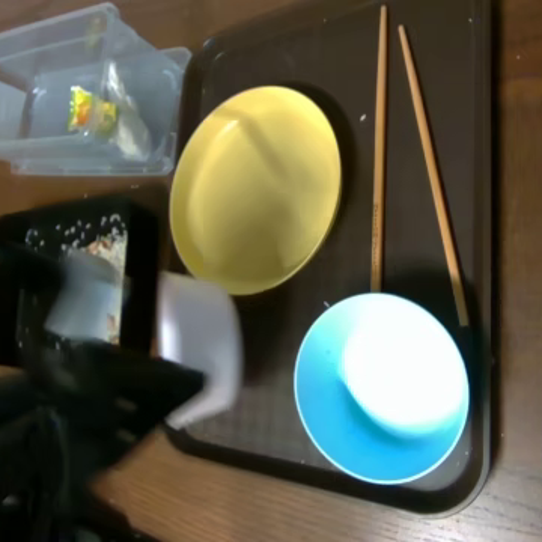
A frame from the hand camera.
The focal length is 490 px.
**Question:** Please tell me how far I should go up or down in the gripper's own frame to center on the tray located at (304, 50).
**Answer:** up 6.8 cm

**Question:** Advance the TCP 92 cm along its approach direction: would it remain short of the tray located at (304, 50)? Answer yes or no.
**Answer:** no

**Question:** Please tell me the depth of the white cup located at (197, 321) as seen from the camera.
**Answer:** about 34.4 cm

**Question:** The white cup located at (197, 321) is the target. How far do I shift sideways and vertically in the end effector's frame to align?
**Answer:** left 7.0 cm and down 10.6 cm

